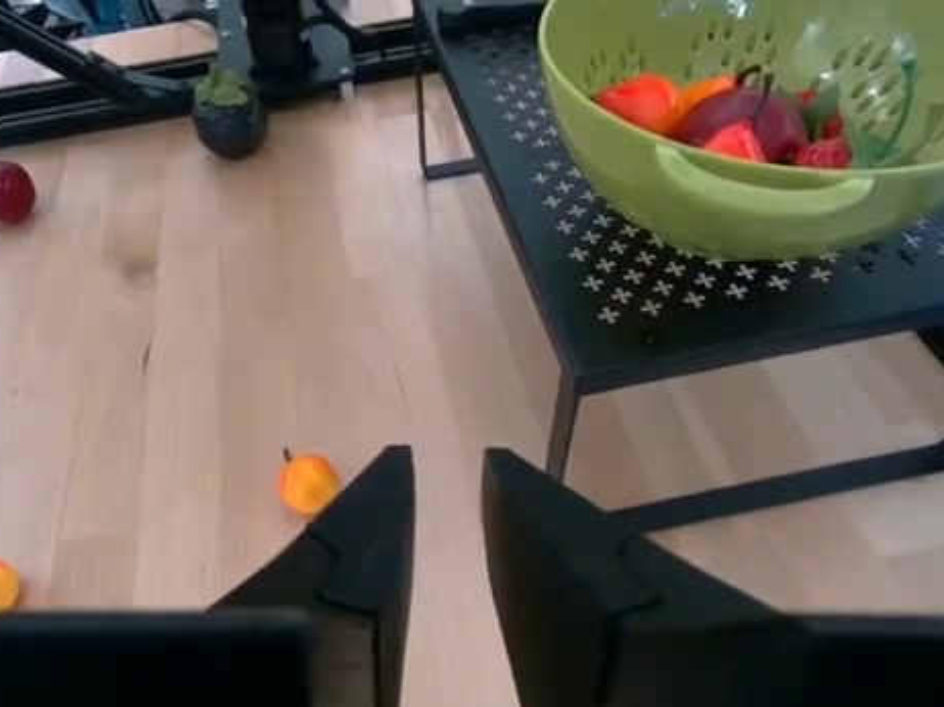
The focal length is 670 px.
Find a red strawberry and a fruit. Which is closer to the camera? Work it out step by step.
Red strawberry: at (828, 154), depth ≈ 19.6 cm
Fruit: at (305, 481), depth ≈ 35.1 cm
Depths: 19.6 < 35.1
Answer: red strawberry
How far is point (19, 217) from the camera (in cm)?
53.8
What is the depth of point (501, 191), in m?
0.28
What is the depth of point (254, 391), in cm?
42.1
